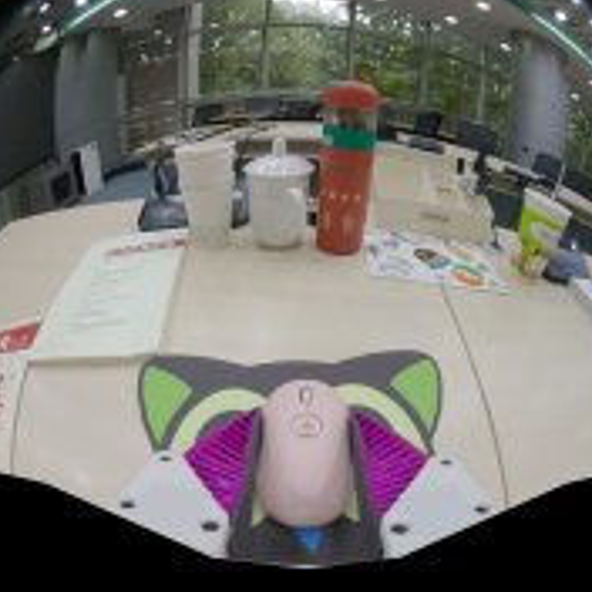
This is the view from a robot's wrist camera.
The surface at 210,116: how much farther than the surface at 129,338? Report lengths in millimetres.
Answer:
Roughly 3411 mm
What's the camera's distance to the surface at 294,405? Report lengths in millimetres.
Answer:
Roughly 154 mm
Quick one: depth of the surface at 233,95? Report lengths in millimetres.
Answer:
Roughly 3917 mm
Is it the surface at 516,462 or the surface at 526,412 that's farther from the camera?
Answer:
The surface at 526,412
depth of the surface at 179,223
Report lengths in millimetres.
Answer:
Roughly 440 mm
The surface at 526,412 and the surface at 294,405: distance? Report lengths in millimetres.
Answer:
Roughly 218 mm
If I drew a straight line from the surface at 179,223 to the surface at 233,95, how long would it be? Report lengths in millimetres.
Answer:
Roughly 4775 mm
